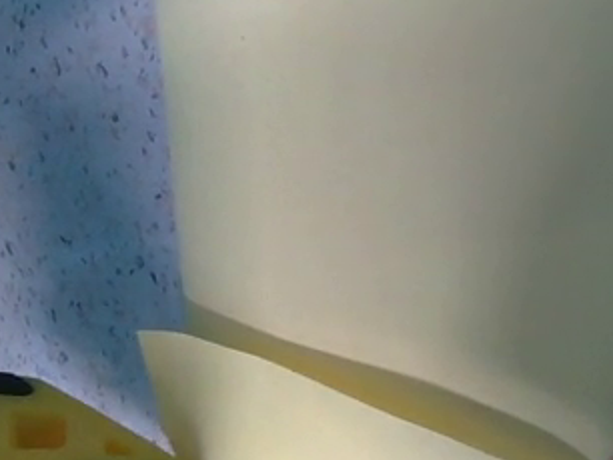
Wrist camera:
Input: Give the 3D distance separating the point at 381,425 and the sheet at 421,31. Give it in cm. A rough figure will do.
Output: It comes to 6 centimetres.
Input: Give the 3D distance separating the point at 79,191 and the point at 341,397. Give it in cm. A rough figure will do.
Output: It comes to 9 centimetres.
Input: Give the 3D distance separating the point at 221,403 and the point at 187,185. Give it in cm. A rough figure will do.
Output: It comes to 4 centimetres.
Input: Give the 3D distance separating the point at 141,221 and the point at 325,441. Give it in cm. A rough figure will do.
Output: It comes to 7 centimetres.
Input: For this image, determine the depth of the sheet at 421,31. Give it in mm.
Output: I'd estimate 105 millimetres.
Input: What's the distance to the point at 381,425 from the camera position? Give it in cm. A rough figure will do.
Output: The camera is 13 centimetres from the point at 381,425.
